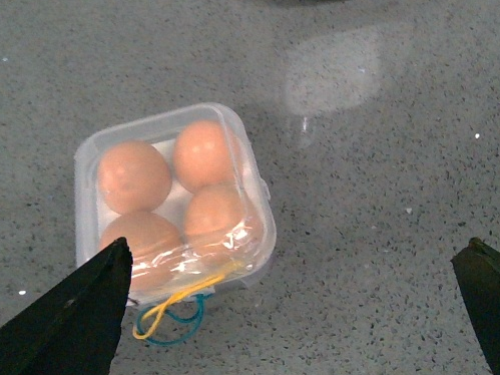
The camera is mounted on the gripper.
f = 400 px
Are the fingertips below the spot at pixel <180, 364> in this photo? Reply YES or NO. NO.
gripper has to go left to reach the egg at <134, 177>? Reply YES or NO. YES
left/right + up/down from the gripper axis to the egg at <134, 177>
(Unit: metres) Shift 0.074m left and 0.043m down.
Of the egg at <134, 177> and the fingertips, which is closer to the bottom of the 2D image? The fingertips are closer to the bottom edge than the egg at <134, 177>.
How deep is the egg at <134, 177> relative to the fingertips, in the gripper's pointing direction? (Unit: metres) Close to 0.108m.
